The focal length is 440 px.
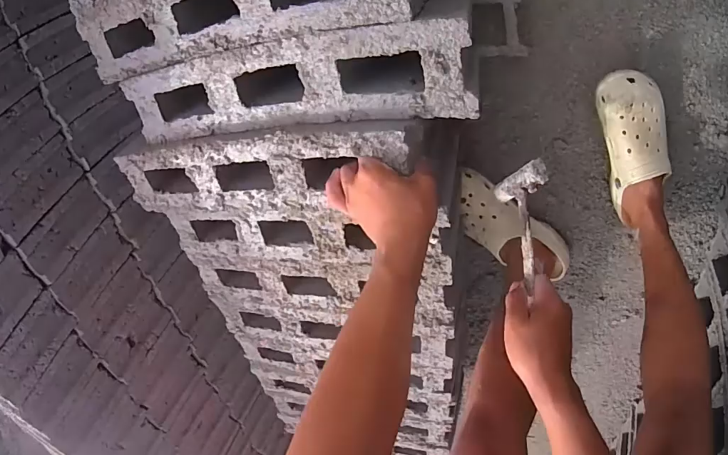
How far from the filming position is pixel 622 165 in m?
0.531

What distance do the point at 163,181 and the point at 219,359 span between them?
0.720 m

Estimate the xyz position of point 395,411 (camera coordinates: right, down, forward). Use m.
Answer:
(0.026, 0.133, 0.299)

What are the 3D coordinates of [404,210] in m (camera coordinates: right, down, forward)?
(0.036, -0.016, 0.386)

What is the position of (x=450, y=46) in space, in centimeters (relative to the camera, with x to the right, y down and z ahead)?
(8.0, -15.9, 35.6)

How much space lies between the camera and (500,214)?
680 mm

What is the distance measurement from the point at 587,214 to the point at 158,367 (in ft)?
3.053

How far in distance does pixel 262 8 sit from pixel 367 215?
22.5 centimetres

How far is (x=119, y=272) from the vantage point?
2.499 ft

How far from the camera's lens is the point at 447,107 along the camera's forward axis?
0.393 m

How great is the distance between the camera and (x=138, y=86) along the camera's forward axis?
45.9cm

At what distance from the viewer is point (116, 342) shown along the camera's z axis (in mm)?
753

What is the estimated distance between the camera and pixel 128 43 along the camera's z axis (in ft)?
1.427

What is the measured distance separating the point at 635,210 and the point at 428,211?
366 millimetres

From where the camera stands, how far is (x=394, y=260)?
1.184 feet

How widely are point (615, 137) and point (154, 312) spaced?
0.927 meters

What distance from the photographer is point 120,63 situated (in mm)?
455
